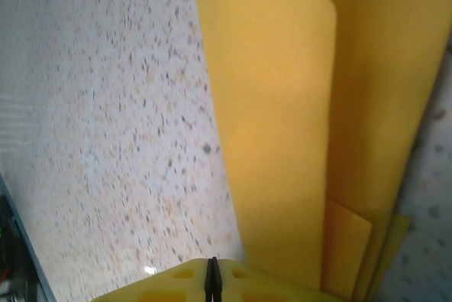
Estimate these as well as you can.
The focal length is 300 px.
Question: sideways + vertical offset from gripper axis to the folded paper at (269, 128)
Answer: Right: 1.4 centimetres; up: 4.6 centimetres.

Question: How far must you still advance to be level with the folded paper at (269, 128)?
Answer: 0.5 centimetres.

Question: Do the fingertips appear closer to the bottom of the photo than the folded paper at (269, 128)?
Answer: Yes.

